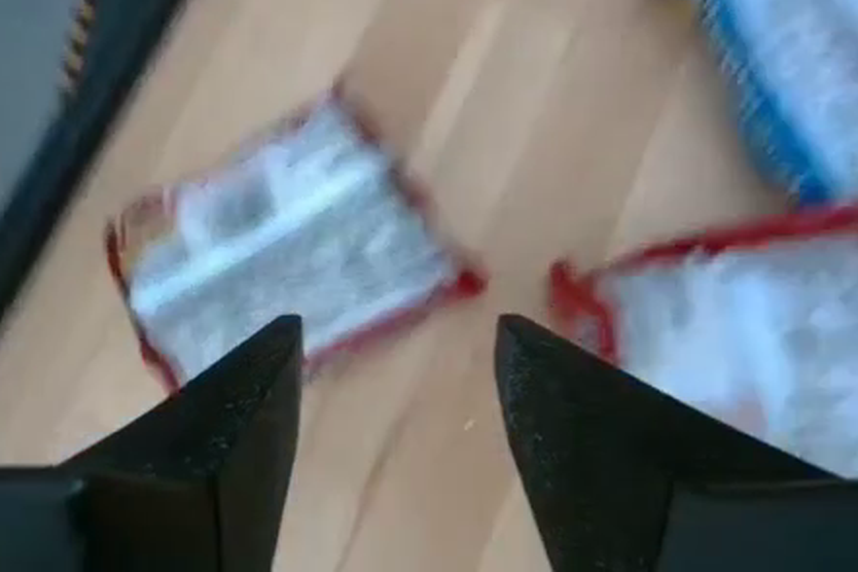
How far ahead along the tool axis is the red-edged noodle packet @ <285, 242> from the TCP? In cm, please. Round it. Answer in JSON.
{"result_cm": 15}
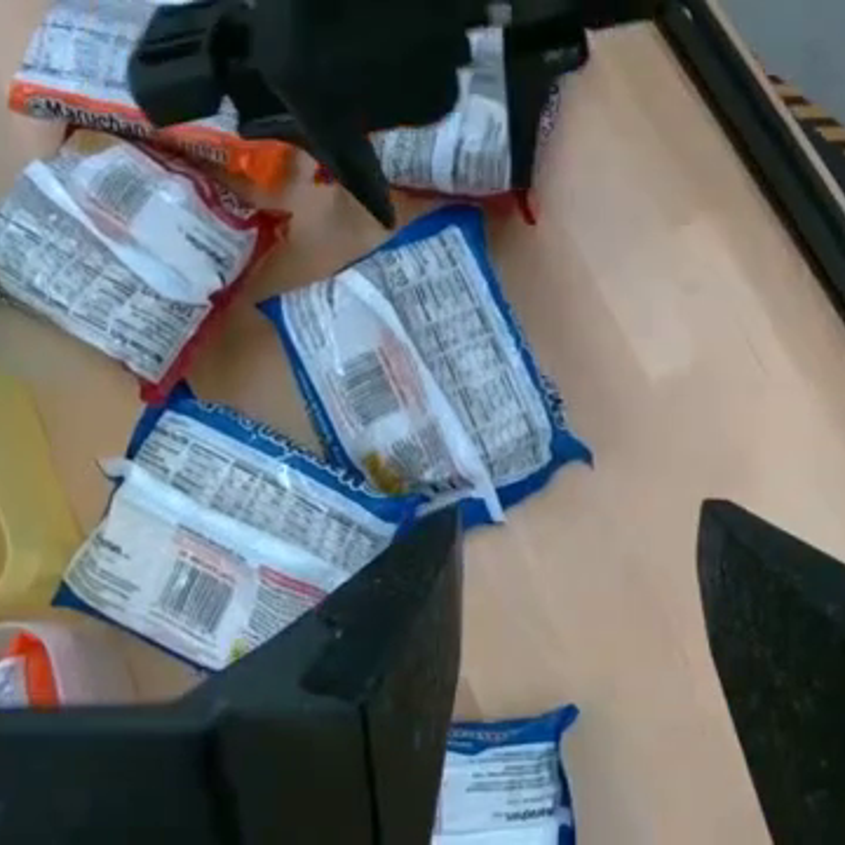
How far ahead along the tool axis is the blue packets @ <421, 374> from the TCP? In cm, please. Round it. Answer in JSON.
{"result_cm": 23}
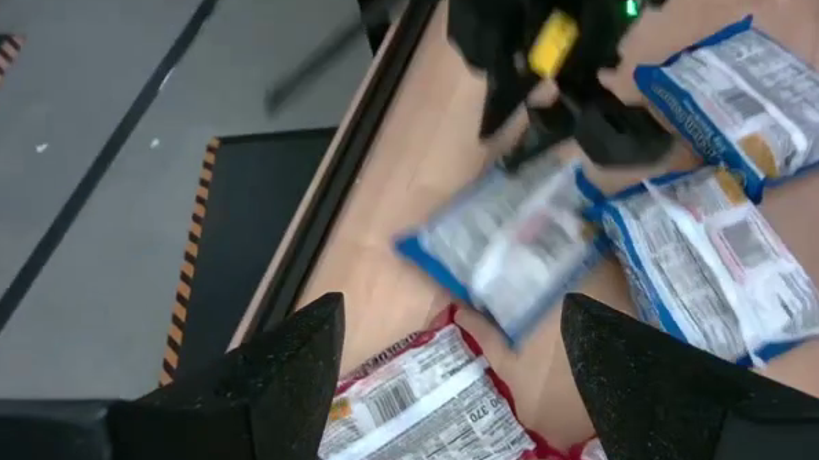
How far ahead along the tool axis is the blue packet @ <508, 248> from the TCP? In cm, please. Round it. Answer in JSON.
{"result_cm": 20}
